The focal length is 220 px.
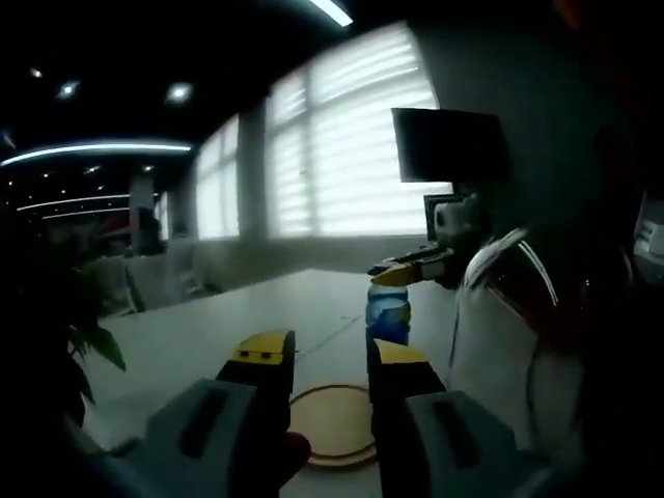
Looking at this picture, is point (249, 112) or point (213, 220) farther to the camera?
point (213, 220)

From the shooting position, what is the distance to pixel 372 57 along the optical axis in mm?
1266

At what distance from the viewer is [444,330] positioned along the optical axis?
487 millimetres

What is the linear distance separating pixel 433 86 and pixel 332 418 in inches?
66.36

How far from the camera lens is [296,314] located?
0.709m

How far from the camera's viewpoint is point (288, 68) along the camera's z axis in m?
1.757

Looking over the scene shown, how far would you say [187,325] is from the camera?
0.601 metres

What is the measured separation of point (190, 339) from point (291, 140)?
6.116 ft

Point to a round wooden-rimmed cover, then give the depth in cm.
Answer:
(335, 427), 23.1 cm

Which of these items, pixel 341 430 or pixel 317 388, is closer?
pixel 341 430

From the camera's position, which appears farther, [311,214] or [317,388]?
[311,214]

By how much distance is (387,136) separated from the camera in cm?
136.5

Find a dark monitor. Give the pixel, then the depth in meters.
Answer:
[447, 145], 0.865 meters

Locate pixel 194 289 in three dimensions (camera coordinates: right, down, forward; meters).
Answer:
(-1.396, 0.455, 1.778)

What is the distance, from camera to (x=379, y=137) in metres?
1.404

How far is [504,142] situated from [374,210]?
0.990 metres

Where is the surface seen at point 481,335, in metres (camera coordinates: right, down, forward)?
(0.350, 0.224, 0.414)

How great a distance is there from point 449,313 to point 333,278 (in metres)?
0.653

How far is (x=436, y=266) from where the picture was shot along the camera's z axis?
0.917 ft
